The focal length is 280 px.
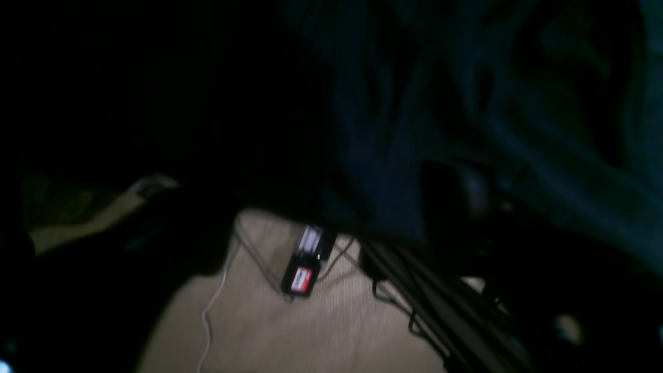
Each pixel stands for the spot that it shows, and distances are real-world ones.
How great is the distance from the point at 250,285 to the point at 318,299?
0.249 m

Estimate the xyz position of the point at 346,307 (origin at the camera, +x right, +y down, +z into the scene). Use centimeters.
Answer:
(3.8, 44.9, 107.1)

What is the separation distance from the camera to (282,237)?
922 mm

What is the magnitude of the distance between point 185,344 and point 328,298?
1.630 ft

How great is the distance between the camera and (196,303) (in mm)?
898

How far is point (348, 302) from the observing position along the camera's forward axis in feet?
3.507

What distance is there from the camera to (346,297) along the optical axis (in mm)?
1058

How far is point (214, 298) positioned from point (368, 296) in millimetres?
550

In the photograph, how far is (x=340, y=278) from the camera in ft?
3.373

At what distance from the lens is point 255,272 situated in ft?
3.041

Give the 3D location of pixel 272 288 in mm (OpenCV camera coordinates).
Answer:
(-220, 337, 960)

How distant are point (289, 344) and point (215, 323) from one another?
0.287m

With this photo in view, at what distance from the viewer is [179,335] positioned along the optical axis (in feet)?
2.990

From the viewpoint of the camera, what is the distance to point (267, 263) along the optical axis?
3.060ft

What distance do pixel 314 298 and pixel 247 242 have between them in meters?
0.330

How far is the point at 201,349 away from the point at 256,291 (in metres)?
0.276

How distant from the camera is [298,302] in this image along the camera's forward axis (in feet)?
3.300

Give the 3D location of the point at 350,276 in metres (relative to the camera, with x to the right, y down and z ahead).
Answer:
(0.050, 0.320, 1.039)
